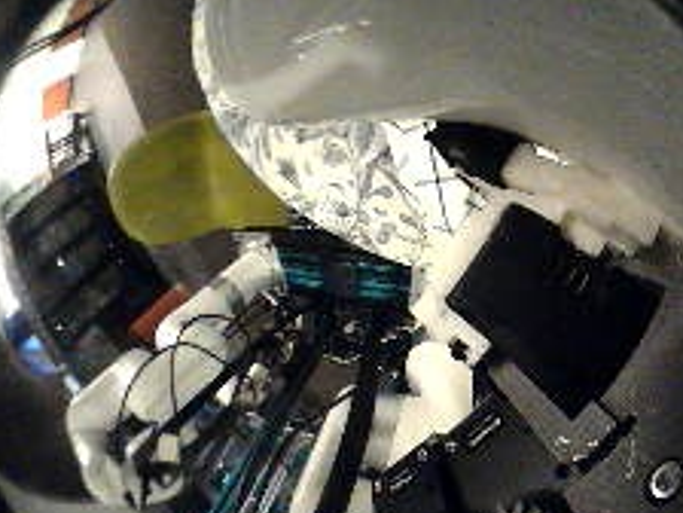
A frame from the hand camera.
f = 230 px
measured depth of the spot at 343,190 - 348 millimeters
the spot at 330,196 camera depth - 362 millimeters
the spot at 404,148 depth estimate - 233 millimeters
